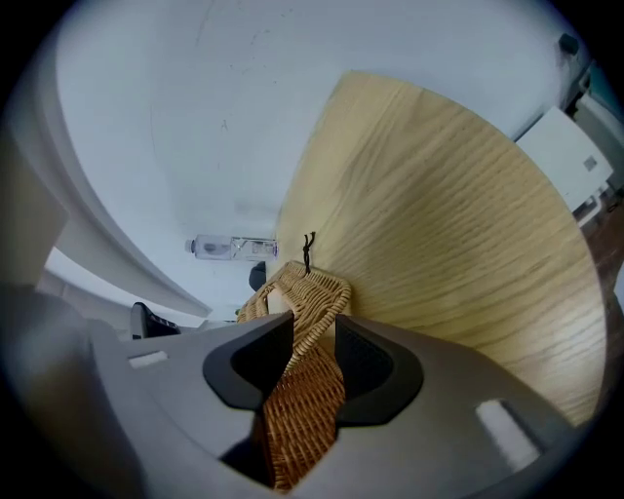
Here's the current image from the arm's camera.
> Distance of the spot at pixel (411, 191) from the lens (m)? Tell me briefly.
The spot at pixel (411, 191) sits 0.077 m from the camera.
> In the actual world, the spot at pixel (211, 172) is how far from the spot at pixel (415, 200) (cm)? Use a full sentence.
The segment joining the spot at pixel (211, 172) and the spot at pixel (415, 200) has a length of 34.7 cm.
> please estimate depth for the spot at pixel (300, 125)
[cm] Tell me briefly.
The depth of the spot at pixel (300, 125) is 20.6 cm.
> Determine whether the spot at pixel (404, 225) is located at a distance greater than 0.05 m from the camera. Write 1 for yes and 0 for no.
1
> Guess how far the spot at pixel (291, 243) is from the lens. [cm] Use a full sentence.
From the viewpoint of this photo, the spot at pixel (291, 243) is 28.5 cm away.
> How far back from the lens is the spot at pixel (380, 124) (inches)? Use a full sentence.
Looking through the camera, the spot at pixel (380, 124) is about 3.8 in away.
